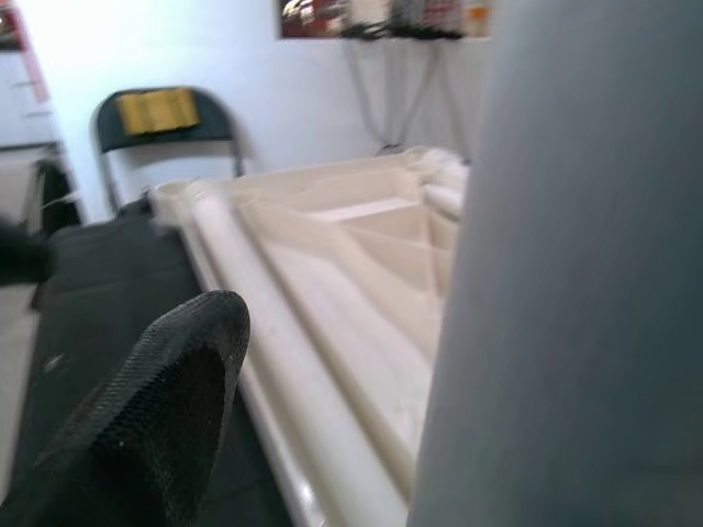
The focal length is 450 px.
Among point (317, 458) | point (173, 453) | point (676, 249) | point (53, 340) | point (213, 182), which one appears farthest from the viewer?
point (213, 182)

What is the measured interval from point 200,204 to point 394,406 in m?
0.301

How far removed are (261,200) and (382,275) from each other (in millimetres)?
201

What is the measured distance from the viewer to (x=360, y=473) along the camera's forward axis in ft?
0.603

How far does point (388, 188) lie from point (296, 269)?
22.3 cm

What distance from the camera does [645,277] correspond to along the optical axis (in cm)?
4.9

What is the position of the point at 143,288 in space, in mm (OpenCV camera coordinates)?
(-183, 22, 379)

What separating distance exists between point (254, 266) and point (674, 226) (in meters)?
0.307

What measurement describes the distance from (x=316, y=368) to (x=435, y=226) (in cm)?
22.8

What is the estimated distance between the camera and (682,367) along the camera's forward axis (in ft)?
0.207

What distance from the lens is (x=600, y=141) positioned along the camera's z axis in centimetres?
5.7

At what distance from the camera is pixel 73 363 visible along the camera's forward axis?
29.6 centimetres

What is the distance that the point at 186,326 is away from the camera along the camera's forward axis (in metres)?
0.078

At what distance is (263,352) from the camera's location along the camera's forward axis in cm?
24.4

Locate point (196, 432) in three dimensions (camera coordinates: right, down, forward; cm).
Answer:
(-2.5, 2.7, 6.9)

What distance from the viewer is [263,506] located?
204 millimetres

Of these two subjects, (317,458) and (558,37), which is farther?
(317,458)

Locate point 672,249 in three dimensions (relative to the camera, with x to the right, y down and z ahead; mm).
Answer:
(31, -1, 43)

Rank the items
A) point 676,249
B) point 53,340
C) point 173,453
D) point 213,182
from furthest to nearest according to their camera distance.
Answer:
point 213,182 > point 53,340 > point 173,453 > point 676,249

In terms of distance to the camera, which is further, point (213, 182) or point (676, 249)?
point (213, 182)

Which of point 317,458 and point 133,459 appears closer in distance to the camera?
point 133,459

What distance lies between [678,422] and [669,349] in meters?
0.010

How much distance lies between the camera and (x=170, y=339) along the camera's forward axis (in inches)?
2.88
